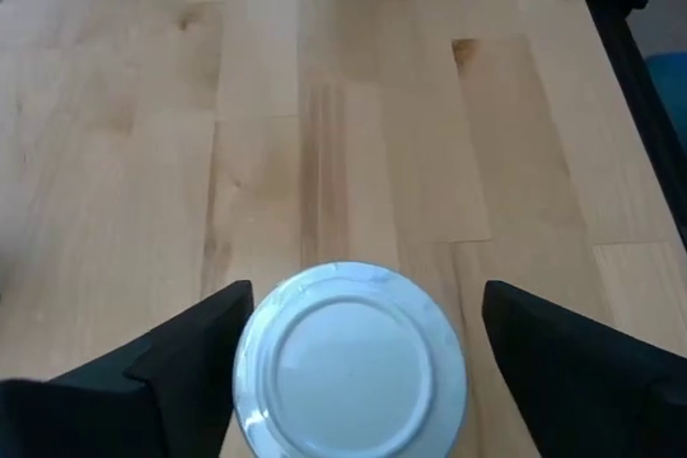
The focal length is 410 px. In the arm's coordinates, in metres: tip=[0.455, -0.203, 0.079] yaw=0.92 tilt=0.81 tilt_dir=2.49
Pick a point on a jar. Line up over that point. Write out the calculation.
Jar: at (349, 359)
Where the gripper would land: (367, 305)
Offset right in the picture ≈ -0.006 m
Offset up in the picture ≈ -0.018 m
Picture right, in the arm's axes = (cos(yaw), sin(yaw)) = (cos(0.92), sin(0.92)) = (0.606, 0.796)
Picture up, in the arm's axes = (-sin(yaw), cos(yaw)) = (-0.796, 0.606)
Move = offset right * picture right + offset up * picture up = -0.006 * (0.606, 0.796) + (-0.018) * (-0.796, 0.606) = (0.011, -0.016) m
New position = tip + move = (0.455, -0.203) + (0.011, -0.016) = (0.466, -0.219) m
Distance to move = sqrt(0.011^2 + (-0.016)^2) = 0.019 m
Lined up already (within 0.02 m)? 0.019 < 0.02, so yes
